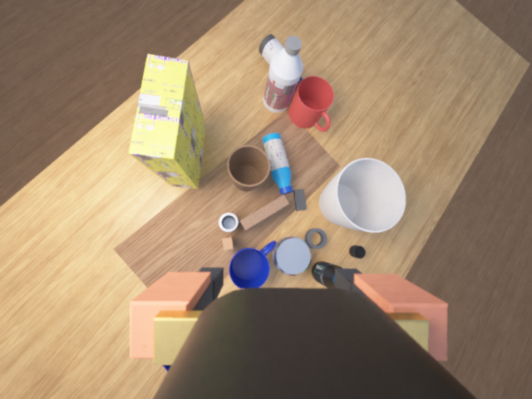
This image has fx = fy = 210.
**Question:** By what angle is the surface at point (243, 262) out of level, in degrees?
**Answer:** 0

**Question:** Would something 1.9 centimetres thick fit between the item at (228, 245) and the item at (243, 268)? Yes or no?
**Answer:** no

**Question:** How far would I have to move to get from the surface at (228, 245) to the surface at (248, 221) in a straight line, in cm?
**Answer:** 6.3

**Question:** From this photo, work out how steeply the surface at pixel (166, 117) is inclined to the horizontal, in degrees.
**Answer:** 0

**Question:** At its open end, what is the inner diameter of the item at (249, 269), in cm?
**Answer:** 7.6

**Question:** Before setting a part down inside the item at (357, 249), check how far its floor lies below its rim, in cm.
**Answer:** 1.8

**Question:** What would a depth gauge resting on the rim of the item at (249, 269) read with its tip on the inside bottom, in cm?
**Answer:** 6.9

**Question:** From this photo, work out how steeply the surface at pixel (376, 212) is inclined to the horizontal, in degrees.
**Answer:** 81

